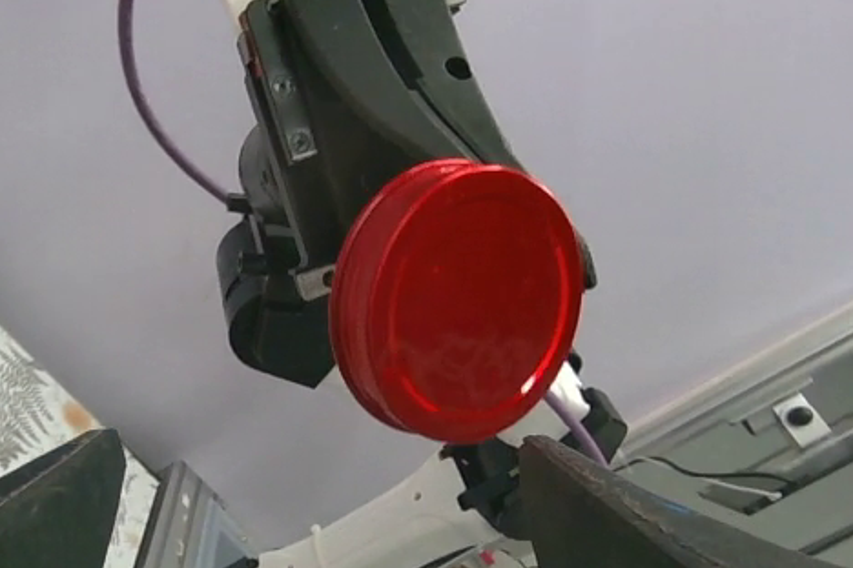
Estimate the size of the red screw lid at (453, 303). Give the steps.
Physical size ≈ 5.7 cm
Edge pixels: (418, 432), (491, 165)
Size in the image = √((491 − 418)² + (432 − 165)²) = 277 px
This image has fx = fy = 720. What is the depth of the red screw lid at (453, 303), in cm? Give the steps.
Distance from the camera = focal length × physical size / size in the image = 720 × 5.7 / 277 = 14.8 cm
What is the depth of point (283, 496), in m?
0.910
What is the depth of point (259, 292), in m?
0.326
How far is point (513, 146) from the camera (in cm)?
69.5
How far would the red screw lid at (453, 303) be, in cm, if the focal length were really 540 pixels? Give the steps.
Distance from the camera = focal length × physical size / size in the image = 540 × 5.7 / 277 = 11.1 cm
